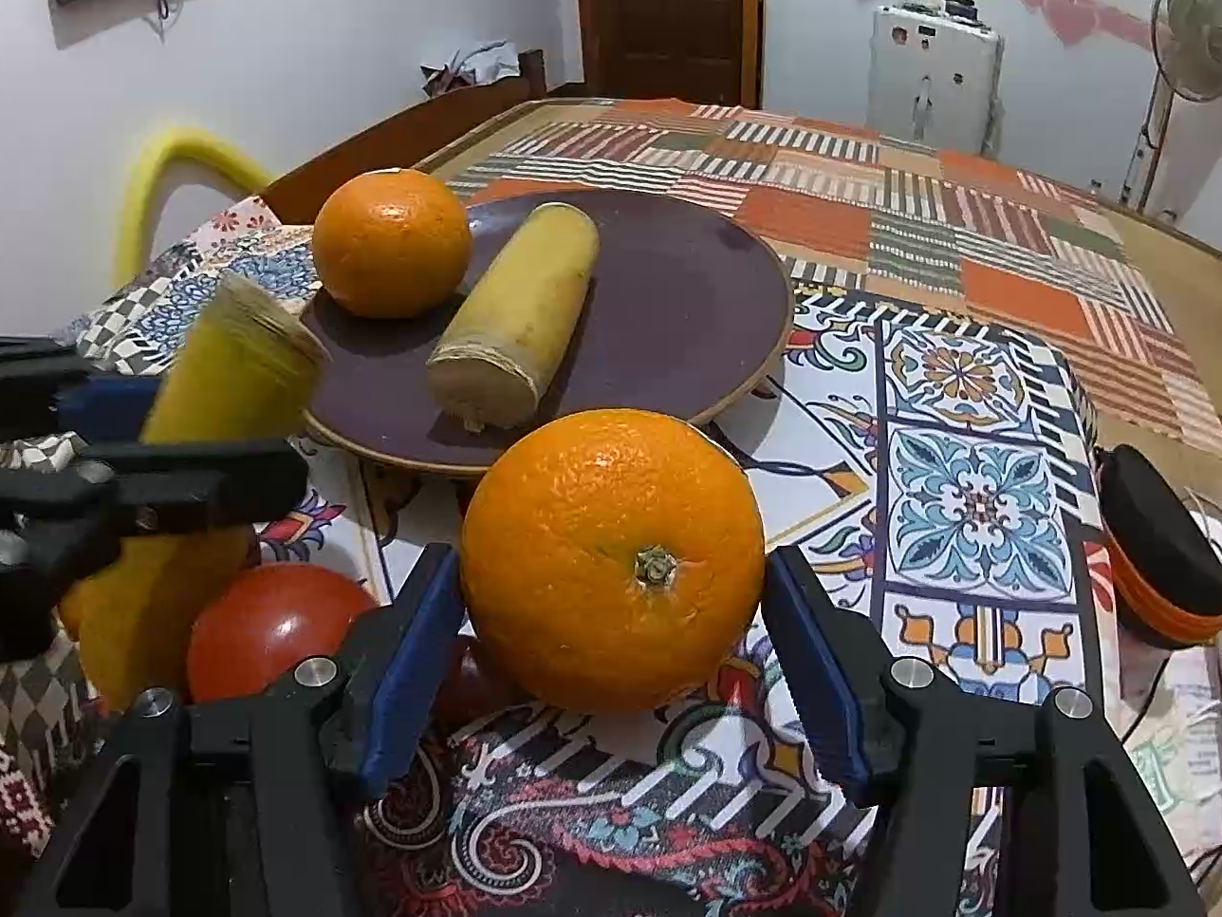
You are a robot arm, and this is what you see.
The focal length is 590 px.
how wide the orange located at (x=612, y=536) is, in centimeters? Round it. 6 cm.
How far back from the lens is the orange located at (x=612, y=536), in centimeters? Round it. 10 cm.
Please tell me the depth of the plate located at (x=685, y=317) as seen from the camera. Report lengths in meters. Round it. 0.22 m.
